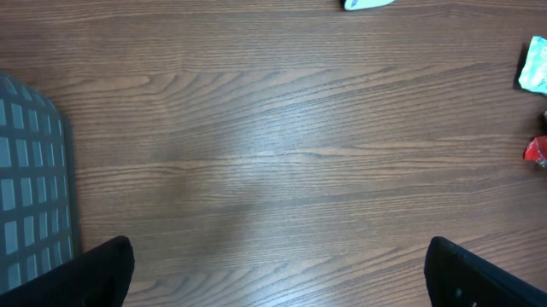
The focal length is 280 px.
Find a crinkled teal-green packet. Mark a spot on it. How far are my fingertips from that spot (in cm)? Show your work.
Where the fingertips would meet: pixel (272, 252), depth ~ 9.5 cm
Crinkled teal-green packet: pixel (532, 80), depth ~ 45.6 cm
Forward = object depth - fingertip depth = 45.6 - 9.5 = 36.1 cm
Right of the fingertips ~ 42.9 cm
Down from the fingertips ~ -15.6 cm
Total distance = sqrt(forward**2 + right**2 + down**2) = sqrt(36.1**2 + 42.9**2 + (-15.6)**2) = 58.2 cm
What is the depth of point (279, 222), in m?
0.406
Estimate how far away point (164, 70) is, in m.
0.390
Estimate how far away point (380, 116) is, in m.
0.432
